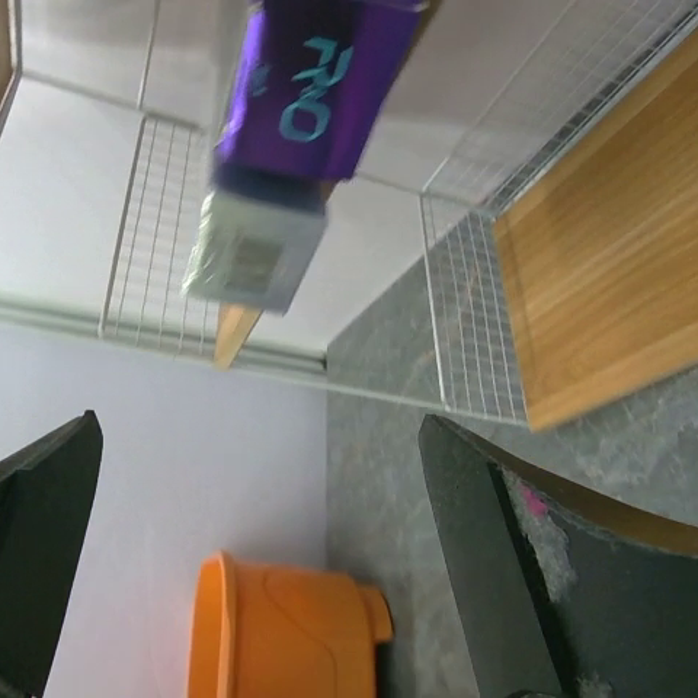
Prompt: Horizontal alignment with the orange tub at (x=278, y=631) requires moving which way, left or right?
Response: right

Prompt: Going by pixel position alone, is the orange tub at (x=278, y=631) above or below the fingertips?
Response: below

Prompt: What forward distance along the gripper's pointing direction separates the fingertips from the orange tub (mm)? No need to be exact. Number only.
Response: 57

